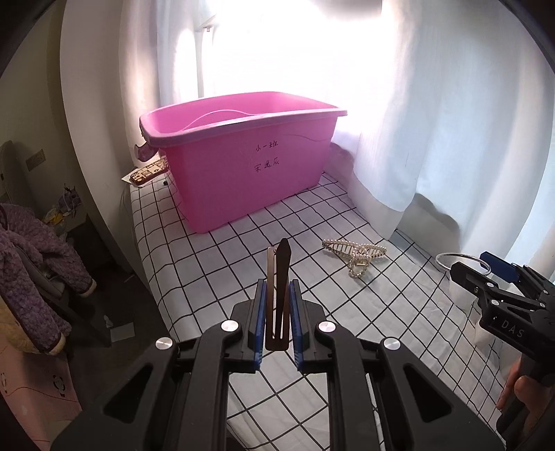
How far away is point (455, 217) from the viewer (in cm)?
28.9

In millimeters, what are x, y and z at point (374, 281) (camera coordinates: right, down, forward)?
(151, 78, 304)

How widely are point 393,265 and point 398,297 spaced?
6.3 centimetres

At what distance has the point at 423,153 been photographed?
0.854ft

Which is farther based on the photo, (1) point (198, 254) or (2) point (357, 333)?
(1) point (198, 254)

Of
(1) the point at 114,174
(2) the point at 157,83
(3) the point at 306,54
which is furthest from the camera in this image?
(1) the point at 114,174

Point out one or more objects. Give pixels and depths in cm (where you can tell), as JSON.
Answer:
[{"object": "slim brown hair clip", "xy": [277, 295]}, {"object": "bed", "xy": [215, 257], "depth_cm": 32.2}, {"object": "pink bin", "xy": [242, 173], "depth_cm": 31.1}]

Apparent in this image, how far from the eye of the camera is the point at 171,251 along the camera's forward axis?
323mm

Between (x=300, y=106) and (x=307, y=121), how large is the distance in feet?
0.563

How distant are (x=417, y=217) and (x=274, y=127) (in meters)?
0.316

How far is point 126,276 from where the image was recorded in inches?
42.64

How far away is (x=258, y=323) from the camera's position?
8.2 centimetres

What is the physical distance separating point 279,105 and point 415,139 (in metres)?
0.366

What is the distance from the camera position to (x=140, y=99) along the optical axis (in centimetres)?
41.7

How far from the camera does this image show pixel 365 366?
6.2cm

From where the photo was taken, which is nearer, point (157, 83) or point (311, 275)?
point (311, 275)

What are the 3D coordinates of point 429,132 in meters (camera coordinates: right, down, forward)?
(0.243, -0.159, 0.248)

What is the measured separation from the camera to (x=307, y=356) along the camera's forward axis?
66 millimetres
